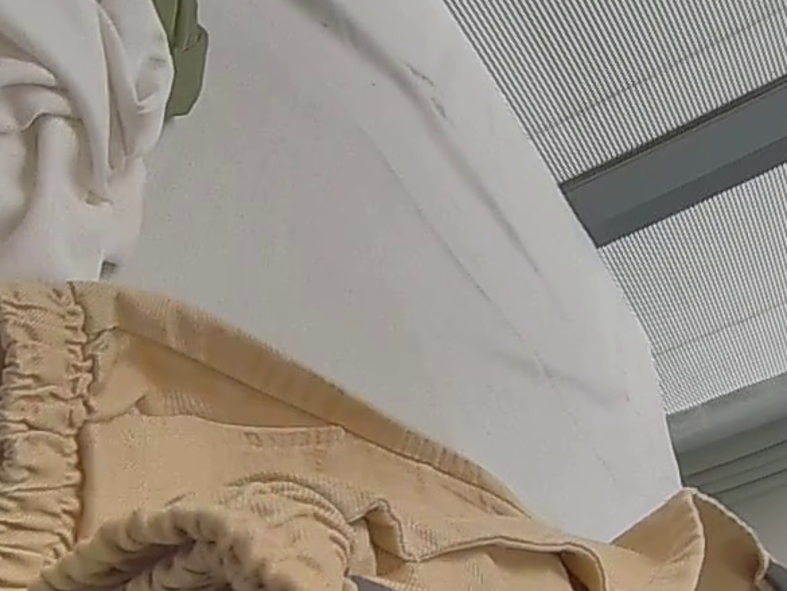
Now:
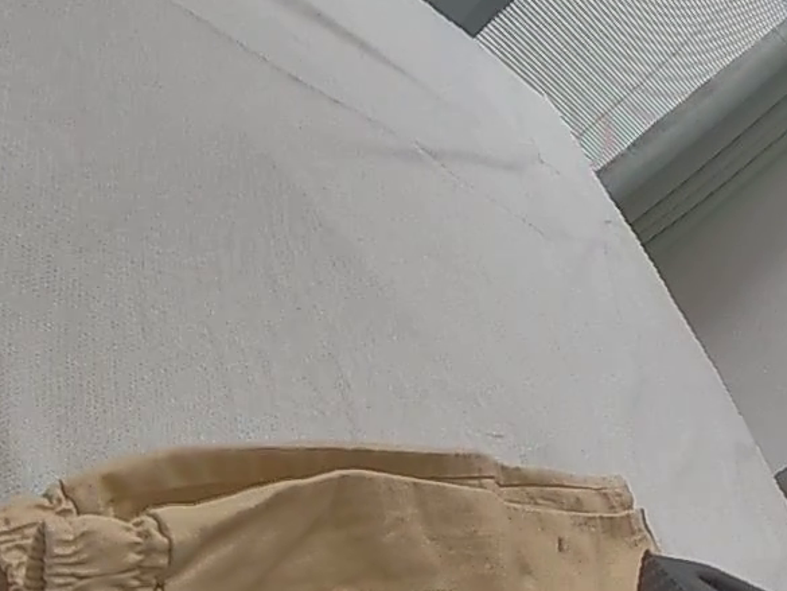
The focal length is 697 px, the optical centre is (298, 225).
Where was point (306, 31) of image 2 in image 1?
[469, 205]
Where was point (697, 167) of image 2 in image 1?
[754, 450]
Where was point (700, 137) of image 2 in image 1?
[775, 418]
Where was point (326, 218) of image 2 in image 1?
[445, 421]
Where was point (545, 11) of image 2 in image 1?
[673, 246]
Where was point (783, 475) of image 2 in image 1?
out of view
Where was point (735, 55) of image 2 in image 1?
out of view
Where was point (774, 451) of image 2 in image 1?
out of view
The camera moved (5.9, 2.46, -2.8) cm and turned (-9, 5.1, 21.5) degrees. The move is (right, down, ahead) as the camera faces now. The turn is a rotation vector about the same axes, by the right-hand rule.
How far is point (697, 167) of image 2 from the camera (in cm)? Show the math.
Same point in image 1: (754, 450)
Lens distortion: too large to triangulate
Estimated depth ≈ 177.3 cm
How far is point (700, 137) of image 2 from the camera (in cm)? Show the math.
Same point in image 1: (775, 418)
Lens distortion: too large to triangulate
Estimated depth ≈ 169.1 cm
